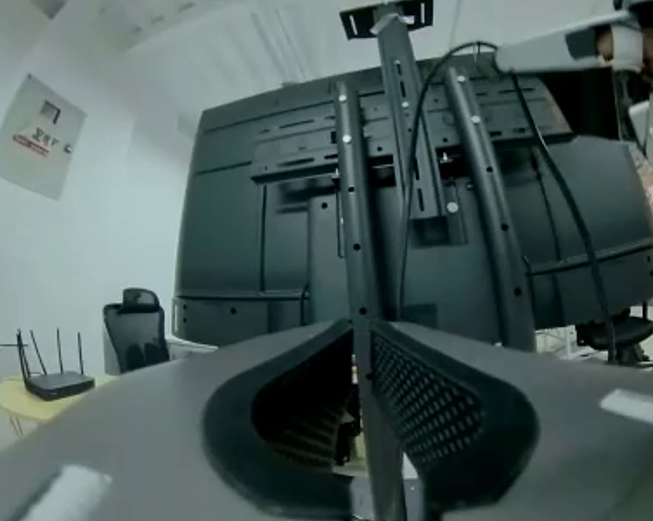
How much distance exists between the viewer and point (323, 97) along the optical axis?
0.579m

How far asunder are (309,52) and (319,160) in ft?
6.227

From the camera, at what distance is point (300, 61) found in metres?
1.763

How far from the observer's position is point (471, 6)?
109.6 cm

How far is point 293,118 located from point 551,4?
2.295m

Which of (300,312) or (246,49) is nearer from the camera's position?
(300,312)

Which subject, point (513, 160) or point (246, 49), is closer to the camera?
point (513, 160)

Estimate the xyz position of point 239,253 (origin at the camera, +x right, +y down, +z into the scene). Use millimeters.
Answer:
(-196, -12, 594)

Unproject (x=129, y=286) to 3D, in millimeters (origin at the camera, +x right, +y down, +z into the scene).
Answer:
(-1401, 244, 1719)

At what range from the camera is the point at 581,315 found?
0.342m

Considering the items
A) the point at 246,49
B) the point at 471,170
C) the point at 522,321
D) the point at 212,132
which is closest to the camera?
the point at 522,321

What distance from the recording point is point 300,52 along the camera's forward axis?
1667 mm

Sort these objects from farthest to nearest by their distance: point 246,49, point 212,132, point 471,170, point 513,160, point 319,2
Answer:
point 246,49
point 319,2
point 212,132
point 513,160
point 471,170

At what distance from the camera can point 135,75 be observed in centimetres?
155.4

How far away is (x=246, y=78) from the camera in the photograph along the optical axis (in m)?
1.950

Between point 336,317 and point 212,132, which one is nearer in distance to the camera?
point 336,317

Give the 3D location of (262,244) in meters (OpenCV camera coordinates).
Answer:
(-0.140, -0.032, 0.576)

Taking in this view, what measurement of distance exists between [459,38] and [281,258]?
2.241 metres

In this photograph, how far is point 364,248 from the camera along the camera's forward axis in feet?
1.217

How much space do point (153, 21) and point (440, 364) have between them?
245.4 cm

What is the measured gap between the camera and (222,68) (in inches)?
70.94

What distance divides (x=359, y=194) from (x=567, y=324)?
0.428 metres

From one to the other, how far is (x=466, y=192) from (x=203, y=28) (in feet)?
6.419
